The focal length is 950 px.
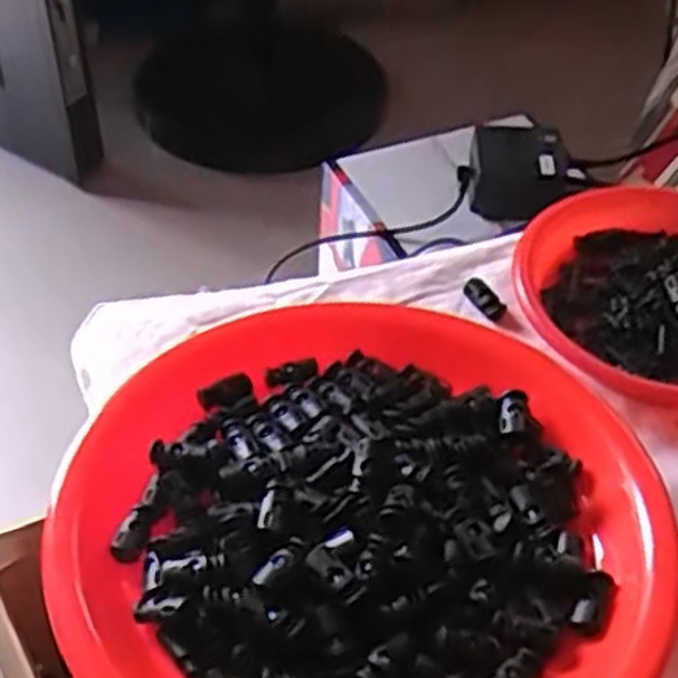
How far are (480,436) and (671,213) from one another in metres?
0.217

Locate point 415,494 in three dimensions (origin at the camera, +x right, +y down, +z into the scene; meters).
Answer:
(0.033, 0.068, 0.409)

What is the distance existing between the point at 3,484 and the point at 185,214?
75.8cm

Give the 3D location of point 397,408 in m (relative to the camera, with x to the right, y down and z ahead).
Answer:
(0.028, 0.034, 0.456)

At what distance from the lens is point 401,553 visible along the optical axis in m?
0.381

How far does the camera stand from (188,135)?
1.693 meters

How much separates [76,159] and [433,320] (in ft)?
3.917

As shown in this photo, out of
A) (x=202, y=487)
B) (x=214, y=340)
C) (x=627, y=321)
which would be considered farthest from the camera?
(x=627, y=321)

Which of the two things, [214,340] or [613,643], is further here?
[214,340]

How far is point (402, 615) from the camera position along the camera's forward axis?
1.199 ft

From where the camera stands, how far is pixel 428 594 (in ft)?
1.227

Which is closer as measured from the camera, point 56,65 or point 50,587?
point 50,587

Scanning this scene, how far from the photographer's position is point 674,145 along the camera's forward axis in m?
0.892

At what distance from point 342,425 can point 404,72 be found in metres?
1.466

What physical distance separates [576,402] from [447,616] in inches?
5.32

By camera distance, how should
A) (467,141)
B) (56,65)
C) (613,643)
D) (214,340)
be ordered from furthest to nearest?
(56,65), (467,141), (214,340), (613,643)

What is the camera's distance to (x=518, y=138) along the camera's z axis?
2.705 ft

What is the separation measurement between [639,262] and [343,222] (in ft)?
1.113

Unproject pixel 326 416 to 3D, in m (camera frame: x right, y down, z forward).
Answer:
(-0.006, 0.038, 0.452)

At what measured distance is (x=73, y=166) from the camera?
1565 mm

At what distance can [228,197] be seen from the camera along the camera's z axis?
5.013 feet

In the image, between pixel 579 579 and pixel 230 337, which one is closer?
pixel 579 579

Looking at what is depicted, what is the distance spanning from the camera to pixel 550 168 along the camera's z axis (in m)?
0.798
